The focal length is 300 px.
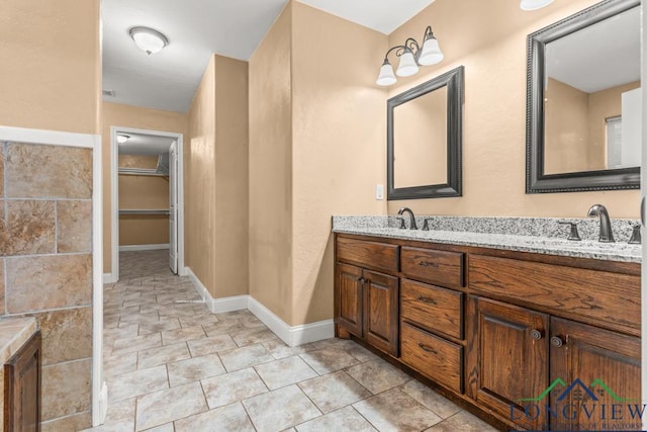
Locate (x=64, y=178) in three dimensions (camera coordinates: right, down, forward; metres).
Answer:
(-1.18, -0.17, 1.38)

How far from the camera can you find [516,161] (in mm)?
1842

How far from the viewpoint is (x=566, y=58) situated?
1.65 metres

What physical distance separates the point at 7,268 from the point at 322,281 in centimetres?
183

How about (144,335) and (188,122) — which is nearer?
(144,335)

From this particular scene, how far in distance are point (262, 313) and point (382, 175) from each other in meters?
1.72

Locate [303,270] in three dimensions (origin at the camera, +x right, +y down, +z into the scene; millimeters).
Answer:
(-156, 431, 2400)

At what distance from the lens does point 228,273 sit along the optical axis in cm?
328

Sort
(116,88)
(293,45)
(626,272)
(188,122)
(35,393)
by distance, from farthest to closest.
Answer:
(188,122), (116,88), (293,45), (35,393), (626,272)

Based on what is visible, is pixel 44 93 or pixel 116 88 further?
pixel 116 88

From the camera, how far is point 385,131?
276cm

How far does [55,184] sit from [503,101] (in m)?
2.46

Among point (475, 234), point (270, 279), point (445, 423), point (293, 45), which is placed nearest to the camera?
point (445, 423)

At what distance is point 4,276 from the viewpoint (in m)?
1.28

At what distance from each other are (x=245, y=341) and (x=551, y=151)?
2.46 metres

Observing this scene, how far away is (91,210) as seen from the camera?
4.71 feet

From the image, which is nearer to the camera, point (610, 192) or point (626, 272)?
point (626, 272)

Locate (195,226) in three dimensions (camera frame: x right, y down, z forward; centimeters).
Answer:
(-180, 14, 429)

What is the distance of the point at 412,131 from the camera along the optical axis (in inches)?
100

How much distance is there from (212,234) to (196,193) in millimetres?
1170

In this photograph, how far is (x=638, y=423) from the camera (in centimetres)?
96

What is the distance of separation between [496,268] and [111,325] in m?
3.13

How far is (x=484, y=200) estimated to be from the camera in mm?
2008
